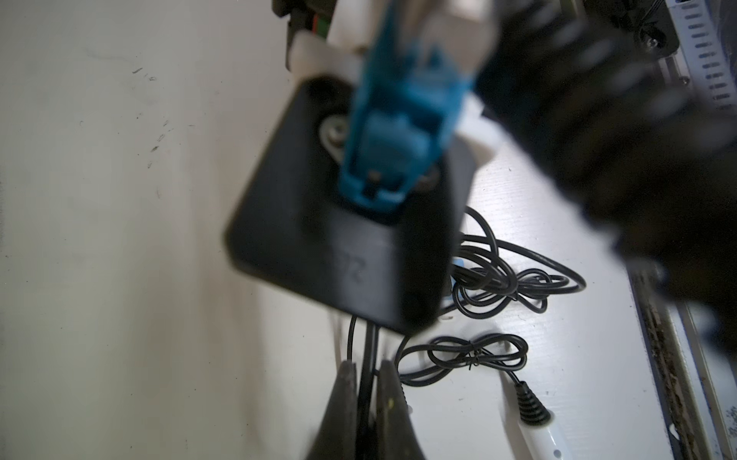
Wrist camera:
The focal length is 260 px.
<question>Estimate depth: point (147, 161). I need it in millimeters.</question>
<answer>300</answer>
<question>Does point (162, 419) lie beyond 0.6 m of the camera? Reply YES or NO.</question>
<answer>NO</answer>
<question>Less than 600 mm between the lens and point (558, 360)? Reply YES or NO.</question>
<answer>YES</answer>
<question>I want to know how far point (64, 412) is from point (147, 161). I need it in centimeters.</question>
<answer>26.9</answer>
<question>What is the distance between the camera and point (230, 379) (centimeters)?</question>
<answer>26.8</answer>
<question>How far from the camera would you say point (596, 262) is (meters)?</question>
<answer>0.259</answer>
